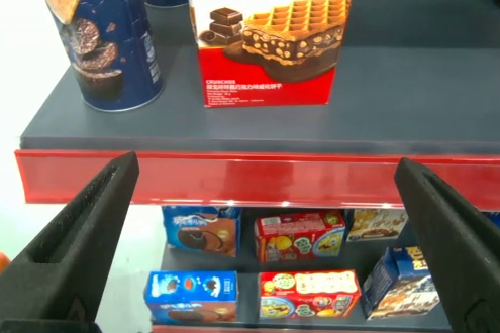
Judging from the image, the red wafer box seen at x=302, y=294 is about 14.7 centimeters long.
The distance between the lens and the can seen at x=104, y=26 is 20.7 centimeters.
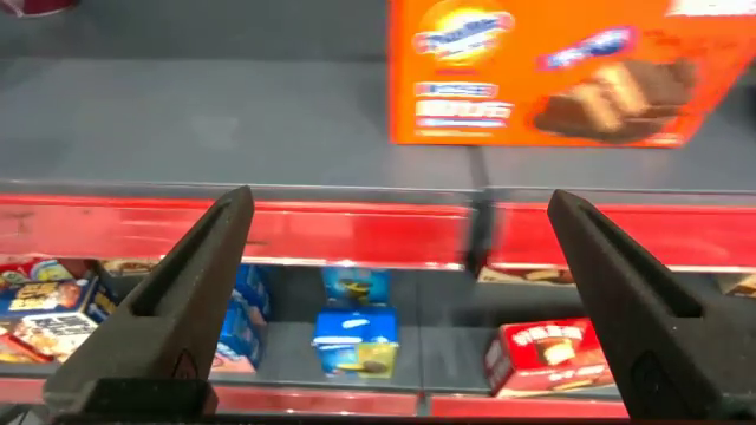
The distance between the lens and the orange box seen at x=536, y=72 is 20.2 centimeters.
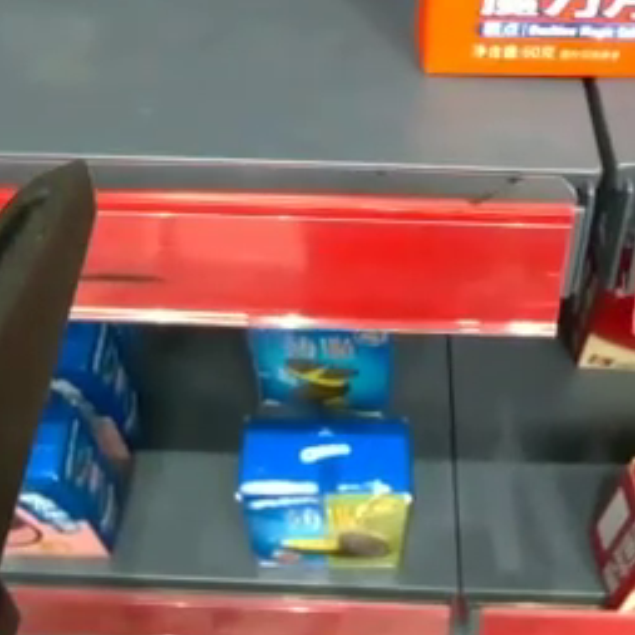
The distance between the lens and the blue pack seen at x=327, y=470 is 47.9 centimeters.
